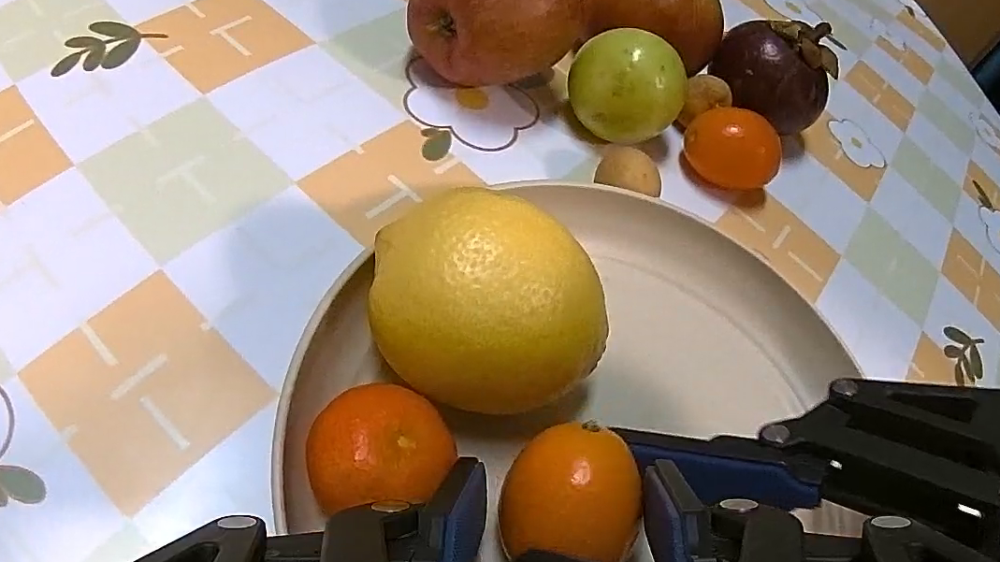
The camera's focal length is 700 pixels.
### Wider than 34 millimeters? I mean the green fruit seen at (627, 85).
yes

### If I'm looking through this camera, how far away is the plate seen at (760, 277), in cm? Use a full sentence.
The distance between the lens and the plate seen at (760, 277) is 24 centimeters.

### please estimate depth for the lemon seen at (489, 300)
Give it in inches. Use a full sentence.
The lemon seen at (489, 300) appears at a camera distance of 6 inches.

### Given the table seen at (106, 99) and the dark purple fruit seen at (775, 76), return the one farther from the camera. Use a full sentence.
Comparing the dark purple fruit seen at (775, 76) and the table seen at (106, 99), the more distant object is the dark purple fruit.

